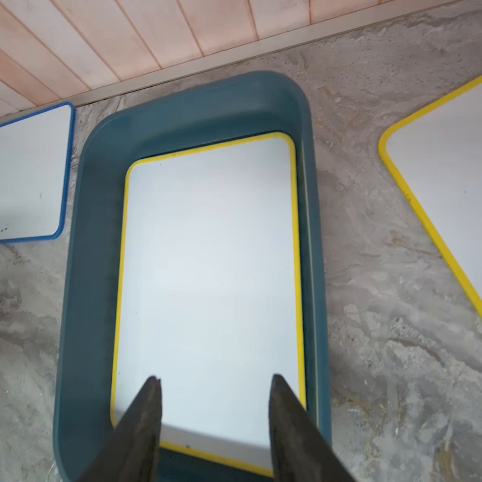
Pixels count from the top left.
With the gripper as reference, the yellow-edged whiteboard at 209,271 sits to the left.
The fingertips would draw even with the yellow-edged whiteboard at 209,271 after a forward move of 19.4 centimeters.
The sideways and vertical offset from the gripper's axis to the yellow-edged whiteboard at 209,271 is 1.0 centimeters left and 8.1 centimeters down.
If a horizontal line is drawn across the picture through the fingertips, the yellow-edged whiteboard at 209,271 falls above it.
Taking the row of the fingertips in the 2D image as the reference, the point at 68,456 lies below it.
